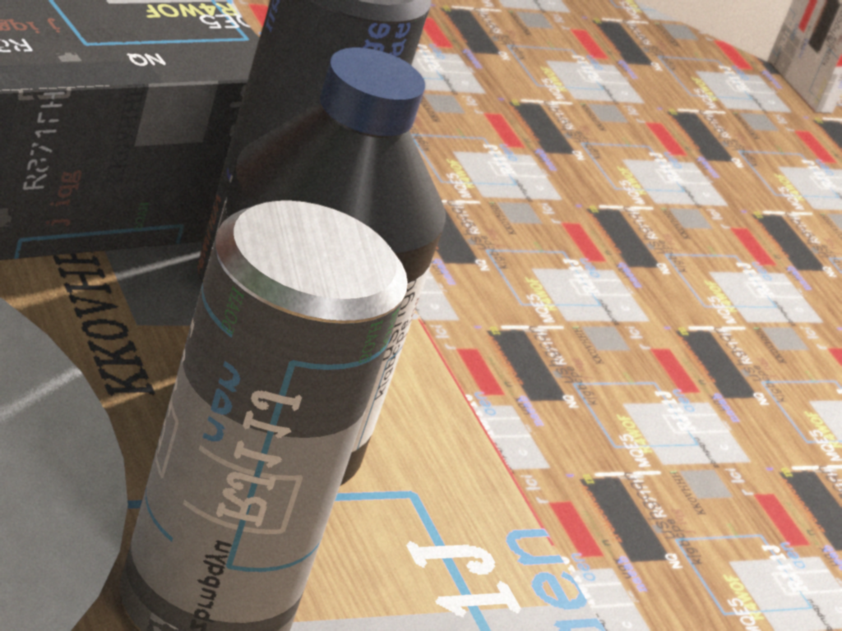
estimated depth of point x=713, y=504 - 89.5 inches
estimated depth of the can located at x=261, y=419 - 22.3 inches
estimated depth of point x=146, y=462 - 27.1 inches
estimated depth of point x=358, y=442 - 27.5 inches
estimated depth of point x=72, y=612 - 23.4 inches
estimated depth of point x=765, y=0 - 127.3 inches
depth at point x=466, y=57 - 117.6 inches
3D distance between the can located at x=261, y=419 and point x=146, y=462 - 5.2 inches
